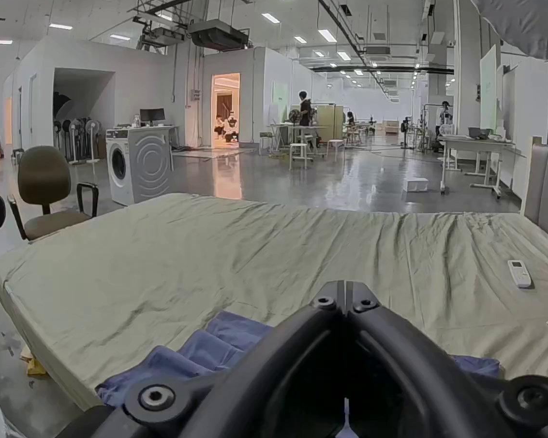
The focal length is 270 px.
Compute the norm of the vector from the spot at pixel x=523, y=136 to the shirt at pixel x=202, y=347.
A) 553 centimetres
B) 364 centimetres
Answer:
B
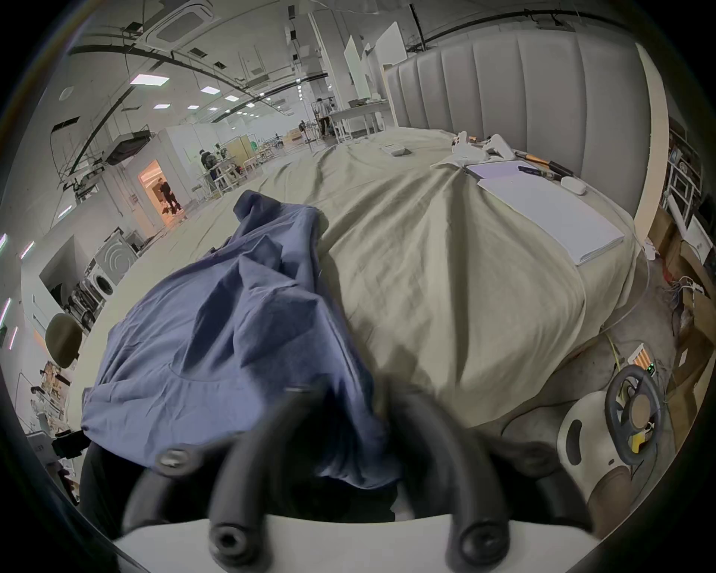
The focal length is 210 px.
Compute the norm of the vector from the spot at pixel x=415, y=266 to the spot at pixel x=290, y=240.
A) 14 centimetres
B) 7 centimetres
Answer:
A
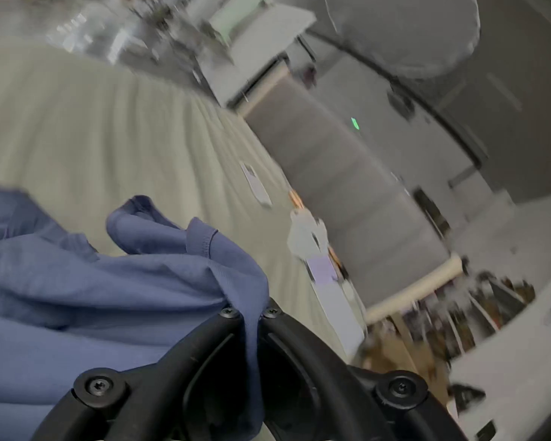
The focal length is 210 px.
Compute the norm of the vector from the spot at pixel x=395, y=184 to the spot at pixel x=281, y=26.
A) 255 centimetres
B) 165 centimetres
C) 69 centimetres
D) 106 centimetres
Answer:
A
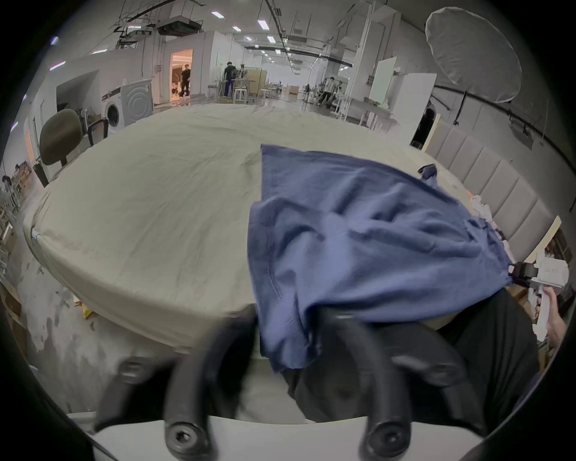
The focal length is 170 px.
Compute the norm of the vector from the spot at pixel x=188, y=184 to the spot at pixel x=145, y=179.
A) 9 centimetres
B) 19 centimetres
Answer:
A
